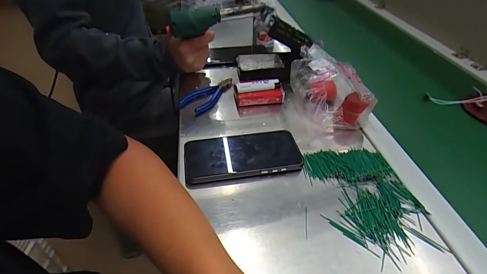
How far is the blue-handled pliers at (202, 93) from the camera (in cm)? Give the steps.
Opposite edges: (180, 107), (232, 81)
Physical span parallel to the image plane ≈ 11.1 cm
Apparent span = √((232 − 180)² + (107 − 81)²) = 58 px
Focal length ≈ 290 px
Distance from the camera = focal length × physical span / apparent span = 290 × 11.1 / 58 = 55.5 cm
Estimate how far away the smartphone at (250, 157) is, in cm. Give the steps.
Opposite edges: (184, 164), (299, 149)
Physical span parallel to the image plane ≈ 16.7 cm
Apparent span = √((299 − 184)² + (164 − 149)²) = 116 px
Distance from the camera = focal length × physical span / apparent span = 290 × 16.7 / 116 = 41.8 cm
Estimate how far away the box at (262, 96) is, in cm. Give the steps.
Opposite edges: (235, 100), (284, 94)
Physical span parallel to the image plane ≈ 9.1 cm
Apparent span = √((284 − 235)² + (100 − 94)²) = 49 px
Distance from the camera = focal length × physical span / apparent span = 290 × 9.1 / 49 = 53.9 cm
